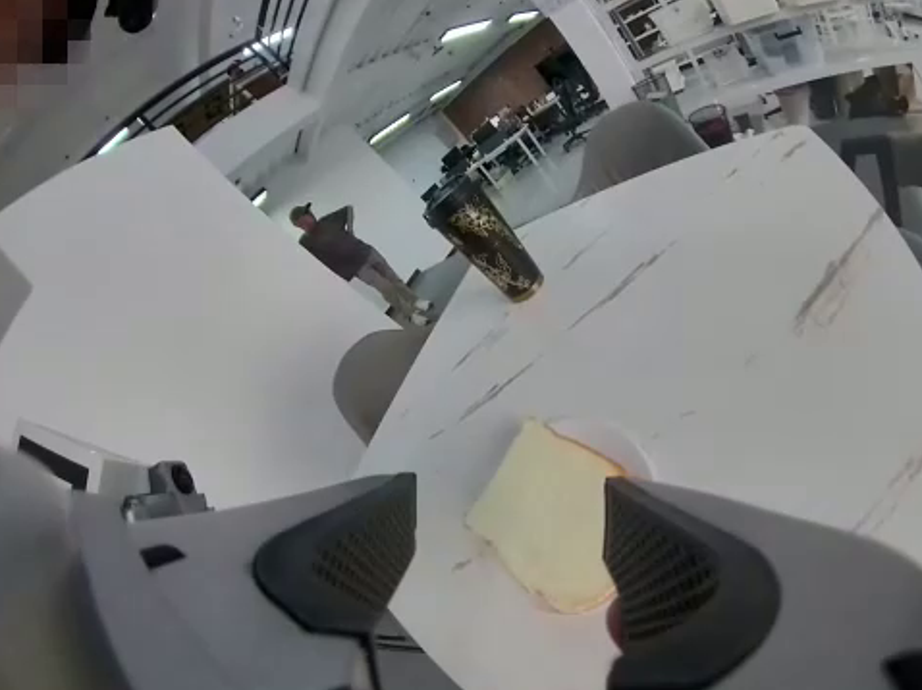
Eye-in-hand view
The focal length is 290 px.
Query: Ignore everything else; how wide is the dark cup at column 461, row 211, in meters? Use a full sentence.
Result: To fit around the dark cup at column 461, row 211, the fingers should spread 0.069 meters.
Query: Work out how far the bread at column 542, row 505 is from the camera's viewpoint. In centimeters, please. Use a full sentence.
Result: The range from the camera to the bread at column 542, row 505 is 22.3 centimeters.
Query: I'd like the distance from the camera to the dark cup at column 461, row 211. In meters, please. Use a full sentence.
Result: The z-distance from the camera to the dark cup at column 461, row 211 is 0.337 meters.
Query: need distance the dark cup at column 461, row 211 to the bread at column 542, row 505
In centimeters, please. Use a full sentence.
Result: The 3D distance between the dark cup at column 461, row 211 and the bread at column 542, row 505 comes to 33.0 centimeters.
